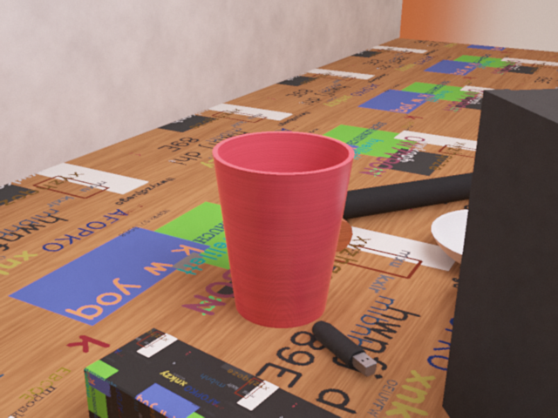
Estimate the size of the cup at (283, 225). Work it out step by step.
Physical size: about 12.9 cm
Edges: (283, 131), (283, 327)
Size in the image = 327 - 131 = 196 px
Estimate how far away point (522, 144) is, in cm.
26.7
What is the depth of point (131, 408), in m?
0.307
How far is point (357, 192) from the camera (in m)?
0.580
